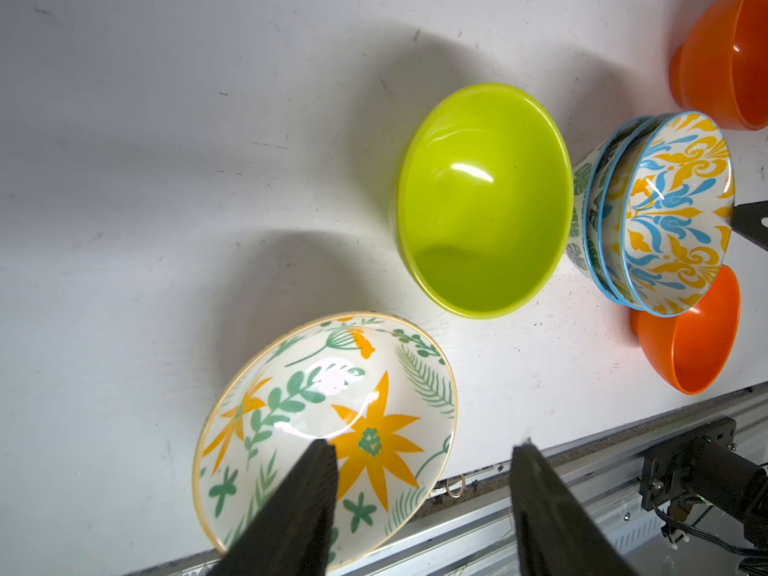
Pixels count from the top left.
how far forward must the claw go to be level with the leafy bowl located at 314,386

About 83 mm.

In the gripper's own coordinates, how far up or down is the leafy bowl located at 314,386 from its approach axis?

Down 60 mm.

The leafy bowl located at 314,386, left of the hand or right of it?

Left.

